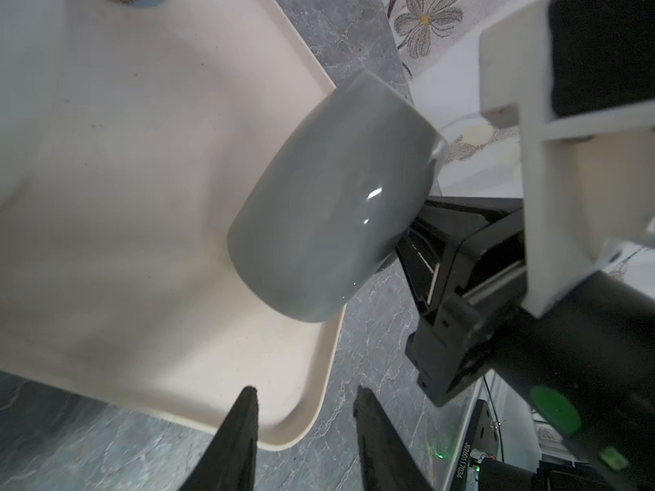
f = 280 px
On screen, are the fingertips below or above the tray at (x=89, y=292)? below
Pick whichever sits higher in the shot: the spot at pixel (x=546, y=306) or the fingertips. the spot at pixel (x=546, y=306)
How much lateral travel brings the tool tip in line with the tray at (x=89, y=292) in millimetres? left 94 millimetres
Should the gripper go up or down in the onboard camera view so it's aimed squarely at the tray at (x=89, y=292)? up
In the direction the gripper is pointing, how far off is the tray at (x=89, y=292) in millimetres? 35 millimetres
